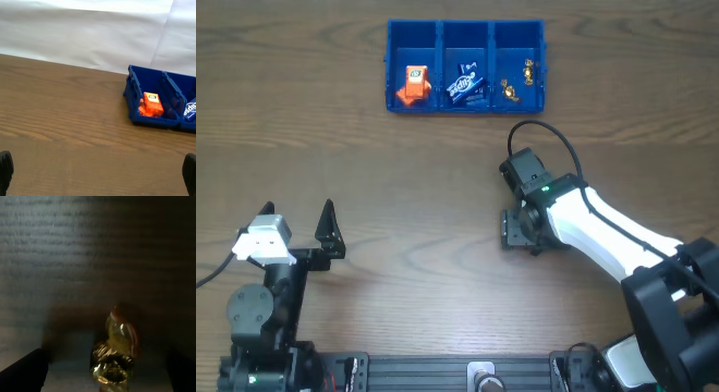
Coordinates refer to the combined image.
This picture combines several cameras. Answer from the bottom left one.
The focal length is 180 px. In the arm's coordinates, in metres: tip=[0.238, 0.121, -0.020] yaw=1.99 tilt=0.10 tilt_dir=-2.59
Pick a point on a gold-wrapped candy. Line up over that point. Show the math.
Gold-wrapped candy: at (117, 348)
Where the gripper would land: (110, 350)
Error right in the picture ~ 0.003 m
Error up in the picture ~ 0.012 m
Picture right, in the arm's axes = (cos(yaw), sin(yaw)) = (cos(1.99), sin(1.99)) = (-0.407, 0.913)
Picture up, in the arm's axes = (-sin(yaw), cos(yaw)) = (-0.913, -0.407)
Move = error right * picture right + error up * picture up = 0.003 * (-0.407, 0.913) + 0.012 * (-0.913, -0.407) = (-0.012, -0.002) m
Target = tip + move = (0.238, 0.121) + (-0.012, -0.002) = (0.226, 0.119) m
Distance to move = sqrt((-0.012)**2 + (-0.002)**2) = 0.012 m
Lined up to begin with (within 0.02 m)? 0.012 < 0.02, so yes
